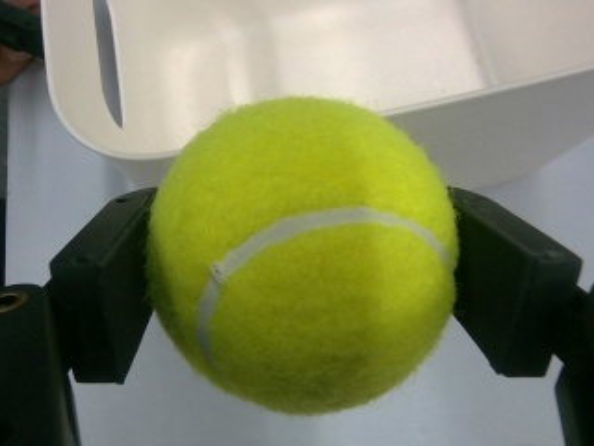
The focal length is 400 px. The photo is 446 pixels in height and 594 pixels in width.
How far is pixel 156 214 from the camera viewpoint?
0.271 ft

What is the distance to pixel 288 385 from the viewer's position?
7.4 cm

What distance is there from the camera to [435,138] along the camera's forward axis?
15.4 centimetres

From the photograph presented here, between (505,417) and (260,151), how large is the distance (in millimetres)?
239

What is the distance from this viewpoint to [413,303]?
75mm

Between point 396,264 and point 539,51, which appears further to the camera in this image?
point 539,51

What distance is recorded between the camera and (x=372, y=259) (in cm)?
7.2

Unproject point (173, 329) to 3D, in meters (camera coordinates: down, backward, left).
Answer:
(0.022, -0.080, 0.025)

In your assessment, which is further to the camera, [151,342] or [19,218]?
[19,218]

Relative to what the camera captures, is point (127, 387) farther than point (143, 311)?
Yes

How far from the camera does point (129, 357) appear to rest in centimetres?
7.8

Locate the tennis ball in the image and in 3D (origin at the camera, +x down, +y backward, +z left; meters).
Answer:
(301, 251), at (0.005, -0.070, -0.001)

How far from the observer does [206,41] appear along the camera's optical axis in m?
0.295

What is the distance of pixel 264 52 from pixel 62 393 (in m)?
0.288

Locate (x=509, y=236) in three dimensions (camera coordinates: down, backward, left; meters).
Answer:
(0.003, -0.079, -0.040)

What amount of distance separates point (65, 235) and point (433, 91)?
10.78 inches

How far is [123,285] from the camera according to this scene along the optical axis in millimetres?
75
